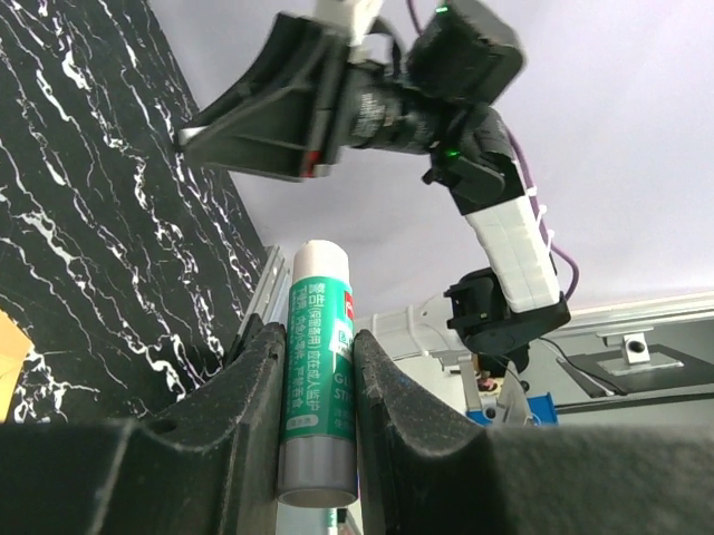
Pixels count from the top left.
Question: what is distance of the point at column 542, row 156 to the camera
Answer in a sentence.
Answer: The point at column 542, row 156 appears at a camera distance of 79 centimeters.

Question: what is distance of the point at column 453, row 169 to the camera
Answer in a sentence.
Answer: The point at column 453, row 169 appears at a camera distance of 39 centimeters.

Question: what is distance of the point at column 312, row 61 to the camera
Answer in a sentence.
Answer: The point at column 312, row 61 appears at a camera distance of 30 centimeters.

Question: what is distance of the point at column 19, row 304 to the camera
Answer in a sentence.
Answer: The point at column 19, row 304 appears at a camera distance of 39 centimeters.

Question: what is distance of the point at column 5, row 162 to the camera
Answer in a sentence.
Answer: The point at column 5, row 162 appears at a camera distance of 40 centimeters.

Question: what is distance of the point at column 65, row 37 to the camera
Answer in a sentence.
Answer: The point at column 65, row 37 appears at a camera distance of 50 centimeters.

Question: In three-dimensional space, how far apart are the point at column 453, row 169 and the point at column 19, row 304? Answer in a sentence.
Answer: The point at column 453, row 169 and the point at column 19, row 304 are 38 centimeters apart.

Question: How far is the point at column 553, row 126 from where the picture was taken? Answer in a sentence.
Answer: The camera sees the point at column 553, row 126 at a depth of 75 centimeters.

